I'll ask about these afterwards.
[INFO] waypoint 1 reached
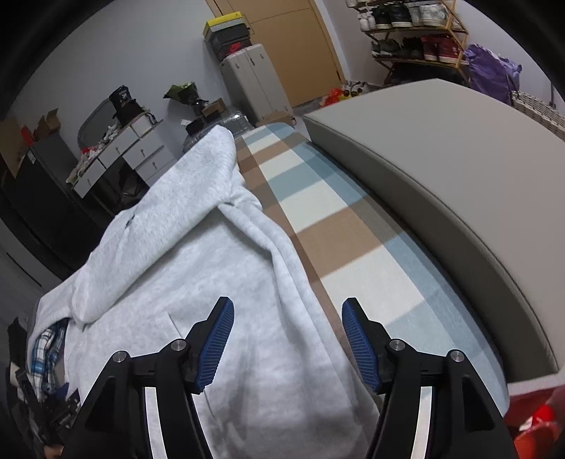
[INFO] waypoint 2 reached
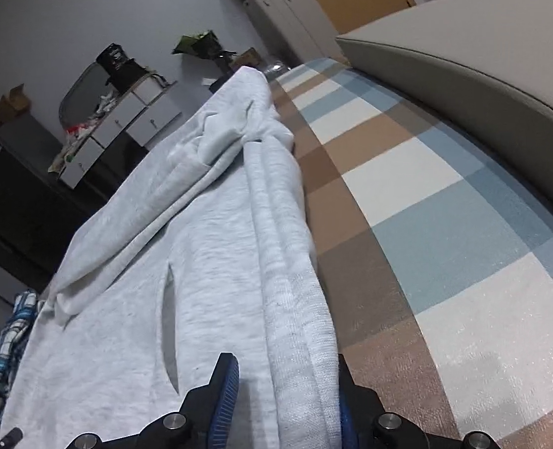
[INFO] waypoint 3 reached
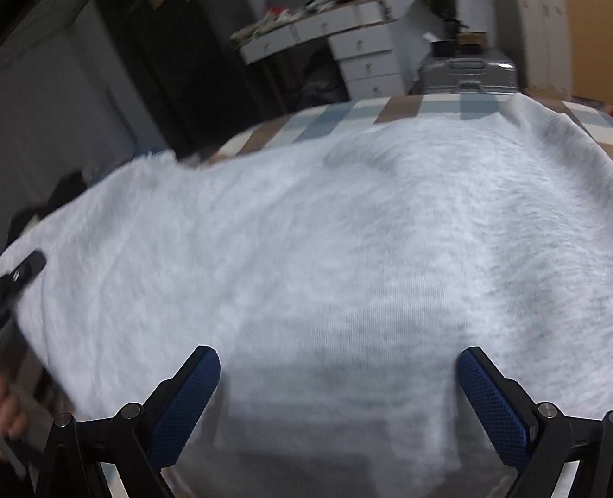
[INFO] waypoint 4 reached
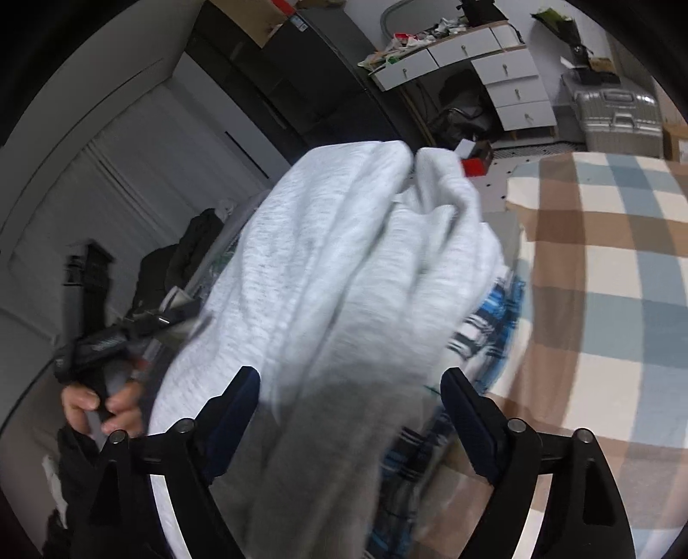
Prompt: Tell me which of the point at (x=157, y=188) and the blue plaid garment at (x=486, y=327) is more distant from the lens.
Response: point at (x=157, y=188)

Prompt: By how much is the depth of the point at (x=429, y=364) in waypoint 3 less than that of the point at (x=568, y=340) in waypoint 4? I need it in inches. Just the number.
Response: 2.5

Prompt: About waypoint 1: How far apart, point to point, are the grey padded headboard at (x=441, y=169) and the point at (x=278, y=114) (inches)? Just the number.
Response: 59.4

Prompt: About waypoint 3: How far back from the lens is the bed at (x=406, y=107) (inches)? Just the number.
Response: 16.0

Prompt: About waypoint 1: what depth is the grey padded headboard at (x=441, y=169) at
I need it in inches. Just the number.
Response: 5.9

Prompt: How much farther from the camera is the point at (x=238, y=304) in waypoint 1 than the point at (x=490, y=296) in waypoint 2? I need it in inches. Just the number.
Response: 3.1

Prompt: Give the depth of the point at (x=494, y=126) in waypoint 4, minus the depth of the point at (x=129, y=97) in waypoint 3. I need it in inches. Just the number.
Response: -45.1

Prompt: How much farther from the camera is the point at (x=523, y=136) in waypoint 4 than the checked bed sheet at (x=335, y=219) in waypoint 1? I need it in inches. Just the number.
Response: 33.0

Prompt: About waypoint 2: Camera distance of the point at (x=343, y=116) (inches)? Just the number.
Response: 11.5

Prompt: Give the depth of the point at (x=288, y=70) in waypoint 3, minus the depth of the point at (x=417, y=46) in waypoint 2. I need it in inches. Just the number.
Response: 66.8

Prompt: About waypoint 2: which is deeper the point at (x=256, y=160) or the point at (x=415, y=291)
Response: point at (x=256, y=160)

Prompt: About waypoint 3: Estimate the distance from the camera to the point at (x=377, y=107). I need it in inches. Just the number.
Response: 17.4

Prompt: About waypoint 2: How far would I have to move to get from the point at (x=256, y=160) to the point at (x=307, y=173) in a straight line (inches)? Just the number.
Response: 1.9

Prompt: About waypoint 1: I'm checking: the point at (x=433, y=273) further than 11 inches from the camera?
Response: no

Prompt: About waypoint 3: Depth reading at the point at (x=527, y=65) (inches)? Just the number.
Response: 34.3

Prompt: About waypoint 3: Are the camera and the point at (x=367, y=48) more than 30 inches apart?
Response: yes

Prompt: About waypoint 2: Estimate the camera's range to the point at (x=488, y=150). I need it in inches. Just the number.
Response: 6.3

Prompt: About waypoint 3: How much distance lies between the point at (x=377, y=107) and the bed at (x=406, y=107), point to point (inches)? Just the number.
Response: 2.1

